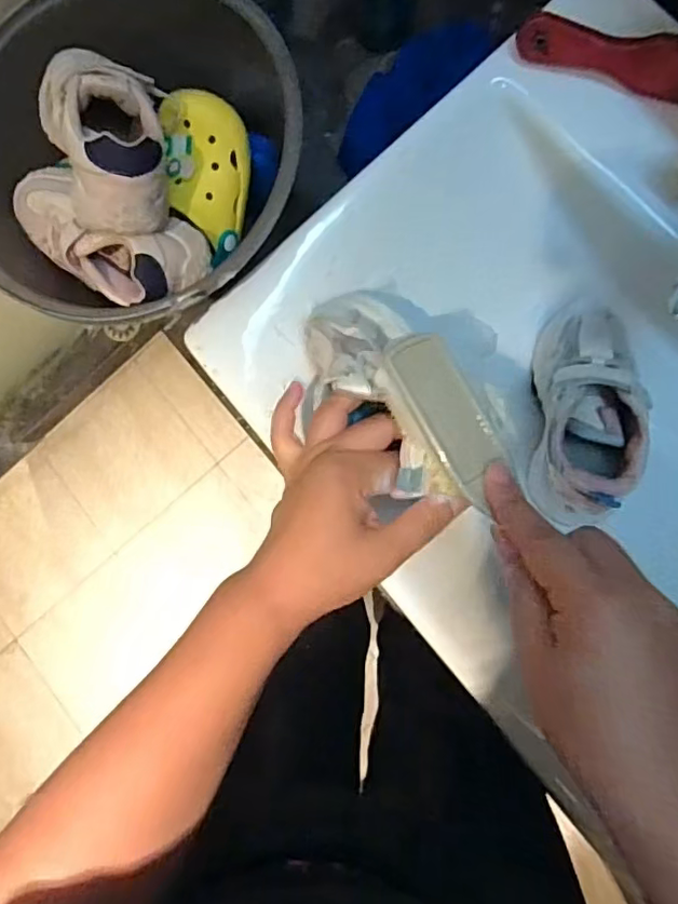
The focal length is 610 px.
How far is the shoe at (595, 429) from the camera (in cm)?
48.1
